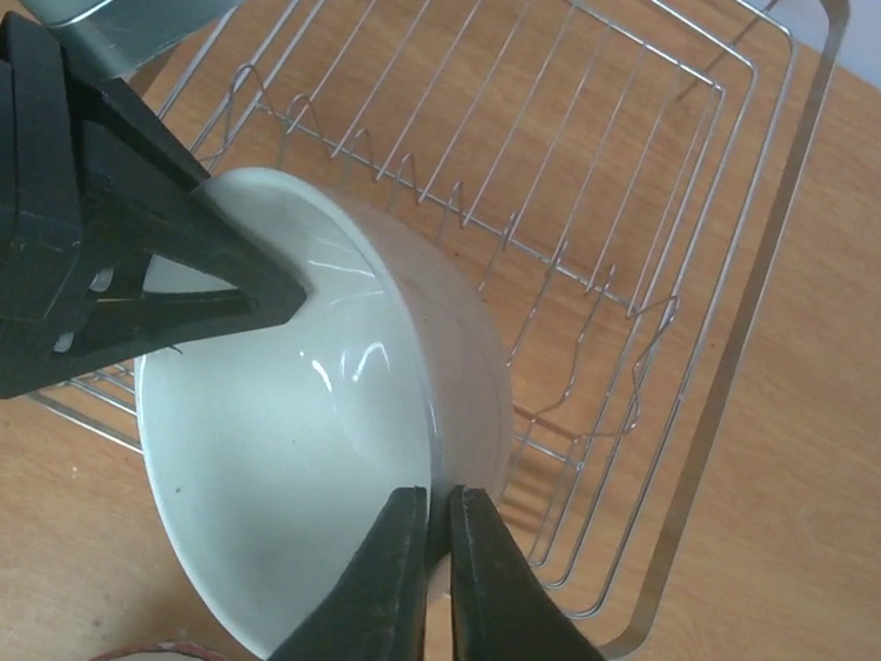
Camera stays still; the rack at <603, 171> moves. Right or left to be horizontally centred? left
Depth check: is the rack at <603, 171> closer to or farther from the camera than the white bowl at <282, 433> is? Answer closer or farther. farther
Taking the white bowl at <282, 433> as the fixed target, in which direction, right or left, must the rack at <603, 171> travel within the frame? left
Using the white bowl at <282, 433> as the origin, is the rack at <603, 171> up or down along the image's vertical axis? up
